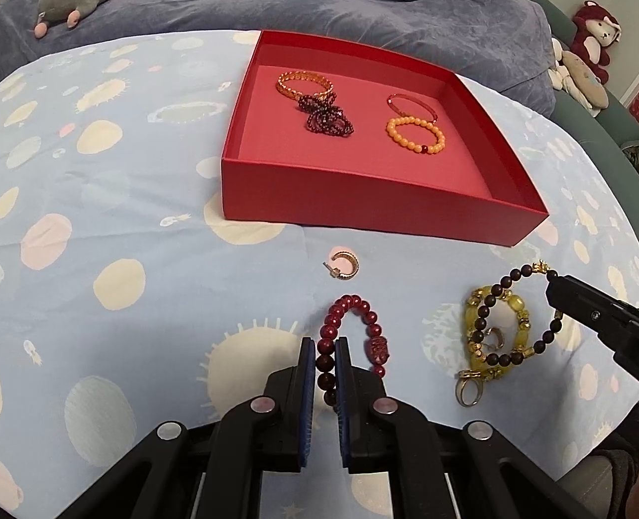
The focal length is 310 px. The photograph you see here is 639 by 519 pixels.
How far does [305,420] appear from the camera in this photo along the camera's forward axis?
0.075 metres

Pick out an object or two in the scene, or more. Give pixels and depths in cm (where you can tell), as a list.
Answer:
- orange bead bracelet (416, 134)
- dark red beaded strand (328, 120)
- gold-coloured bracelet (303, 84)
- thin red bangle (410, 105)
- red box (373, 196): 17.4 cm
- yellow bead bracelet (517, 305)

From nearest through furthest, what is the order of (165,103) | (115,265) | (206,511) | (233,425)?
(206,511) → (233,425) → (115,265) → (165,103)

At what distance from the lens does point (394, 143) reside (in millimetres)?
267

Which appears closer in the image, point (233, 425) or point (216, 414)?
point (233, 425)

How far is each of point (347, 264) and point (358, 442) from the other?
13.0 centimetres

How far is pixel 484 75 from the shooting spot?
808 millimetres

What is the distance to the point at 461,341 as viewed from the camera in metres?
0.178

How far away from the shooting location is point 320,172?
15.5cm

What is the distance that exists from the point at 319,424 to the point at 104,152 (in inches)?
9.92

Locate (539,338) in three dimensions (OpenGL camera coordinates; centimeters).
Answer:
(17.4, -6.2, -19.2)

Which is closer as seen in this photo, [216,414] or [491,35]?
[216,414]

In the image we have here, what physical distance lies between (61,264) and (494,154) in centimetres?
37.0

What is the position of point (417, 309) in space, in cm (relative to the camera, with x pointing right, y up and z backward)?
(6.1, -3.1, -18.3)

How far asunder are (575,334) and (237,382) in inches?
11.09

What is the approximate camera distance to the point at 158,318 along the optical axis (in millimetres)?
146

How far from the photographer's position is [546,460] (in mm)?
139

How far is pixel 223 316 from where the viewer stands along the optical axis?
156mm
